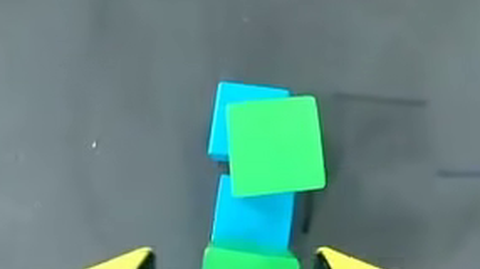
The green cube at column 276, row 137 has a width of 3.0 centimetres.
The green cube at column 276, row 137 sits 11.1 centimetres from the camera.
